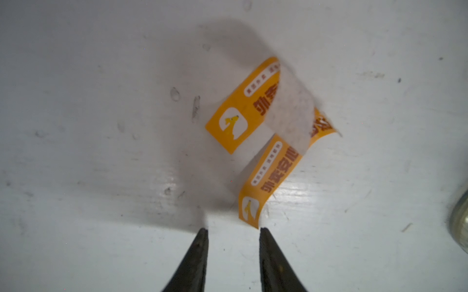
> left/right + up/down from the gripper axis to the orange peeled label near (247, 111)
7 millimeters right; 65 millimeters up
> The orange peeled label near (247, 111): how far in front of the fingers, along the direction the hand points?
13 millimeters
